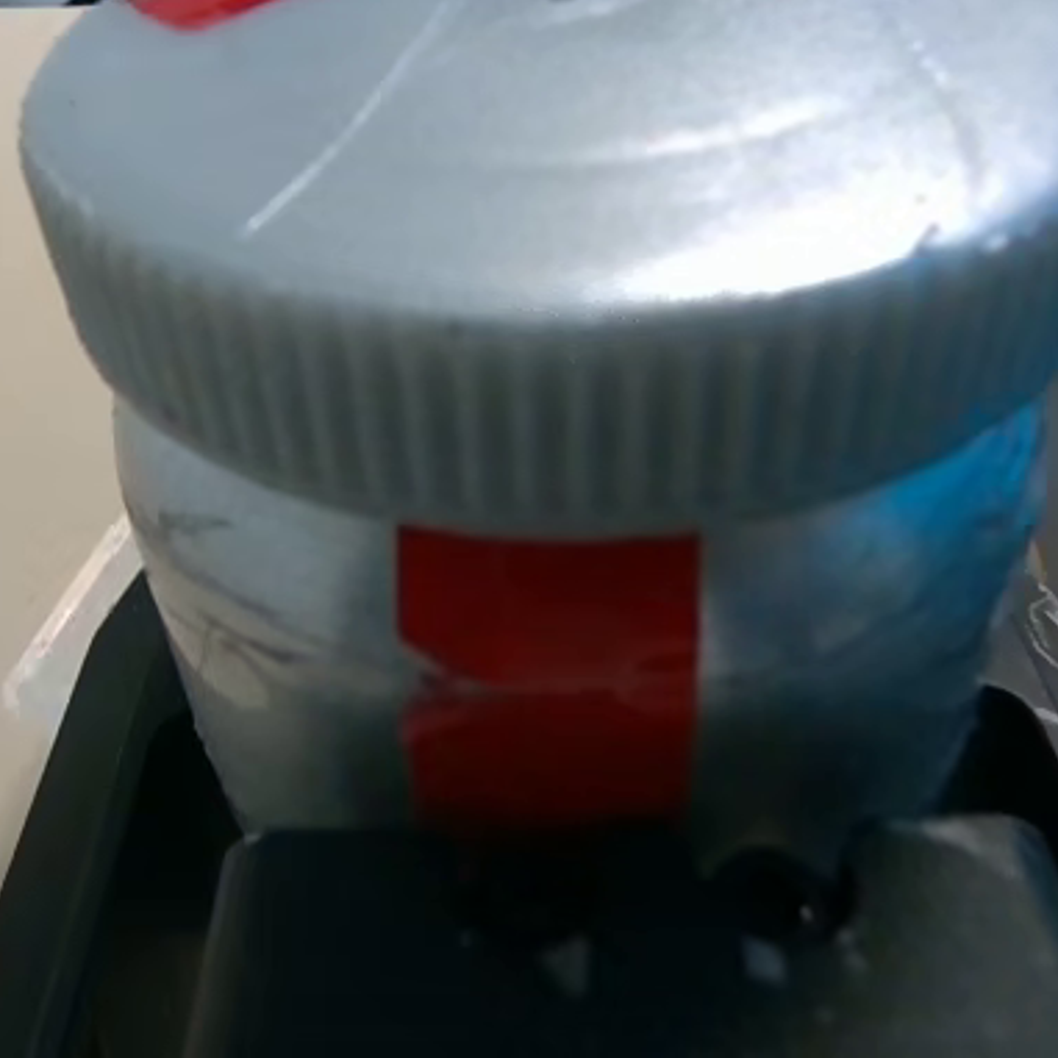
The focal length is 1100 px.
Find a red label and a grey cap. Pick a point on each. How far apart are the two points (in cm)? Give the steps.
Red label: at (565, 642), depth ≈ 6.0 cm
Grey cap: at (620, 198), depth ≈ 5.3 cm
Difference across the image ≈ 2.3 cm
Depth difference = 6.0 - 5.3 = 0.7 cm
Distance = √(difference across the image² + depth difference²) = √(2.3² + 0.7²) = 2.4 cm
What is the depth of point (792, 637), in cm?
6.1
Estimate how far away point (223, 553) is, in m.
0.066
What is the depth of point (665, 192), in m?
0.053
